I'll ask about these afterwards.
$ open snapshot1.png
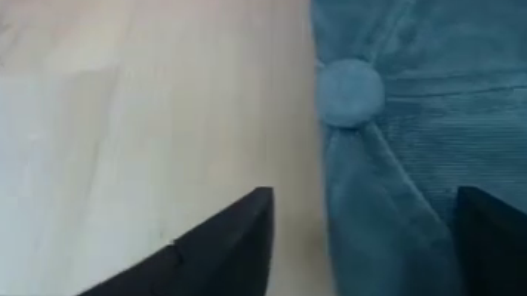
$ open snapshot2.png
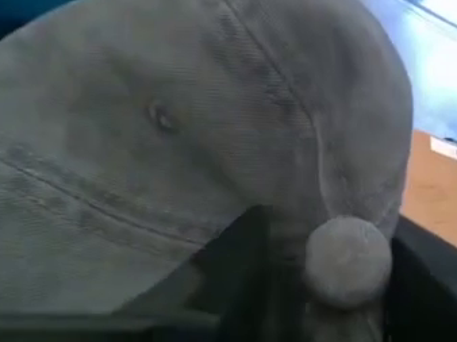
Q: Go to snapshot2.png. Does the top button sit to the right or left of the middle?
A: right
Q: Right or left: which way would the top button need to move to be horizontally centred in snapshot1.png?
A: left
